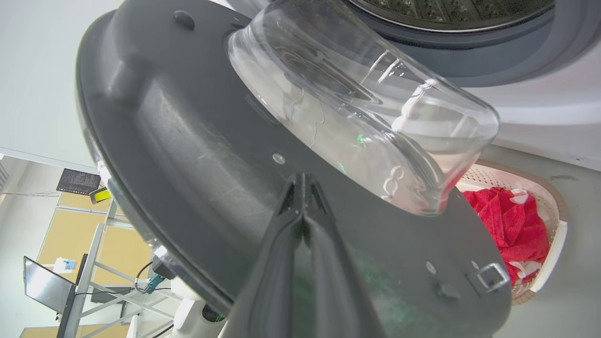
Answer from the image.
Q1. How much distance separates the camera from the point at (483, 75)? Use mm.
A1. 292

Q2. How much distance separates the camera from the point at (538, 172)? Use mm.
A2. 465

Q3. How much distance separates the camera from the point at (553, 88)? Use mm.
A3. 251

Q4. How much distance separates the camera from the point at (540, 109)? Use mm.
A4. 293

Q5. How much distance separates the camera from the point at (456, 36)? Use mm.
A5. 345

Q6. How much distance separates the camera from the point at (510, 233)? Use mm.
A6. 433

